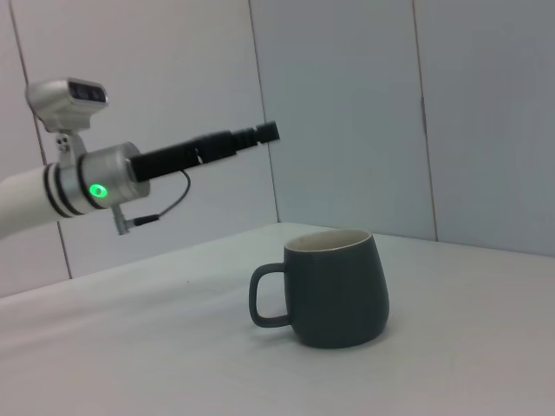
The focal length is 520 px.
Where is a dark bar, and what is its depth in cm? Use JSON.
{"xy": [217, 147], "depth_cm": 52.7}
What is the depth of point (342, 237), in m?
0.52
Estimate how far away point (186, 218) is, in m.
0.95
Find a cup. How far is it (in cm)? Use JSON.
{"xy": [334, 291], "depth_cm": 45.9}
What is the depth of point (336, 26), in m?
0.81
